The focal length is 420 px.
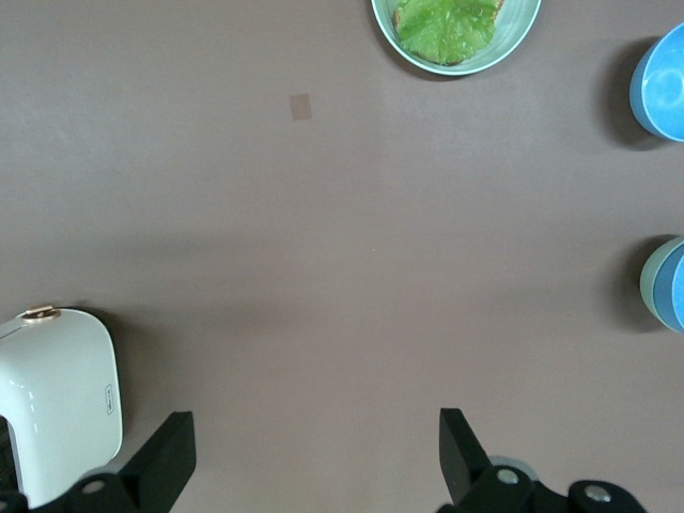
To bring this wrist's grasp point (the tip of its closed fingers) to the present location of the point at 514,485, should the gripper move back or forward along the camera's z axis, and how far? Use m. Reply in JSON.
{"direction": "back", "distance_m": 0.065}

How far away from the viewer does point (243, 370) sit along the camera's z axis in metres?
0.584

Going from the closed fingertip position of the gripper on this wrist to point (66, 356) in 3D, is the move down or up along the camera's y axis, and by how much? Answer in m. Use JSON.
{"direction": "down", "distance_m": 0.048}

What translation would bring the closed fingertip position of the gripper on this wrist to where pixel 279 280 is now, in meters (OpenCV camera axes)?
(-0.078, -0.036, 0.391)

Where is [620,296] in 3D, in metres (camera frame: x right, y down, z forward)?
(0.383, 0.049, 0.572)

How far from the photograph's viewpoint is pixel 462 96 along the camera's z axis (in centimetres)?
51.0

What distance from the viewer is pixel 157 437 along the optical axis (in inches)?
5.05

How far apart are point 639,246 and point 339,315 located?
1.373 feet

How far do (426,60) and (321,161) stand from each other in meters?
0.172

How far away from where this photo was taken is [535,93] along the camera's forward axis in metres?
0.511

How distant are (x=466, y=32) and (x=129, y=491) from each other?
51.0 centimetres

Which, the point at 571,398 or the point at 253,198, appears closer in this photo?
the point at 253,198

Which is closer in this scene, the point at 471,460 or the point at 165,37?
the point at 471,460

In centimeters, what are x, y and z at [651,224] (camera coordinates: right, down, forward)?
(41.1, -4.9, 55.0)

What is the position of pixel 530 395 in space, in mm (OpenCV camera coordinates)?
(271, 198, 603)

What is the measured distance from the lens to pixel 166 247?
0.541 metres

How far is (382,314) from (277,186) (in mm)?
221

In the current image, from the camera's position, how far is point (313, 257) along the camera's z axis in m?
0.549

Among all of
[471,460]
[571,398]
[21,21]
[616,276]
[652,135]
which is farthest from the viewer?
[571,398]

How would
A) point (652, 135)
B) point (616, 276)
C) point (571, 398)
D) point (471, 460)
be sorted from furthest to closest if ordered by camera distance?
1. point (571, 398)
2. point (616, 276)
3. point (652, 135)
4. point (471, 460)

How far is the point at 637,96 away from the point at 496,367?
38.3 cm

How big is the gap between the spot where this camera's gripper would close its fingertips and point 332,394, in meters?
0.450

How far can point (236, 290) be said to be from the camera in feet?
1.827

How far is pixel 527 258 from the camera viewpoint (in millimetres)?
557

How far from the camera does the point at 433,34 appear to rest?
0.460 m

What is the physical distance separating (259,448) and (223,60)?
0.533 metres

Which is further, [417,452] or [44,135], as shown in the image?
[417,452]
